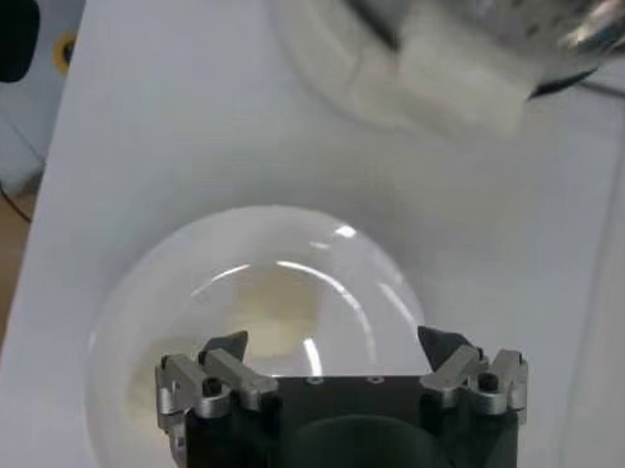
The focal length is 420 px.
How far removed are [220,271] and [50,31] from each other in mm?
707

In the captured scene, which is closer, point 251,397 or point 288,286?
point 251,397

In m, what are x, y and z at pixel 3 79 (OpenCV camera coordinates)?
(-0.570, -0.284, 0.774)

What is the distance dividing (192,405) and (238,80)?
1.029 ft

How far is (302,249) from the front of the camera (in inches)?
15.31

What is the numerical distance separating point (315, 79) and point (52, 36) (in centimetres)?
65.9

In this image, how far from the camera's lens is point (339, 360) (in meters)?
0.407

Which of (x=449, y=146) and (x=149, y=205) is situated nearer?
(x=149, y=205)

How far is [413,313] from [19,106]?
817mm

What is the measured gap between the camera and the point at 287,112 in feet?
1.310

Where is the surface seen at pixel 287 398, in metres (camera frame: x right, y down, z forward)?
(-0.009, 0.060, 0.151)

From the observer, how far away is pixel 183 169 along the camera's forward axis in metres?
0.377

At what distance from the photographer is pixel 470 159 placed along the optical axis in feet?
1.466

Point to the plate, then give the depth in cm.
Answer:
(162, 299), 36.2 cm

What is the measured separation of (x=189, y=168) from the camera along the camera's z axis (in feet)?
1.240

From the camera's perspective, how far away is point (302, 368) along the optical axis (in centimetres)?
39.9

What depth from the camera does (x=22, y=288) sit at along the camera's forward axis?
347 millimetres

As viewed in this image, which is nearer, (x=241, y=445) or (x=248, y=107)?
(x=241, y=445)
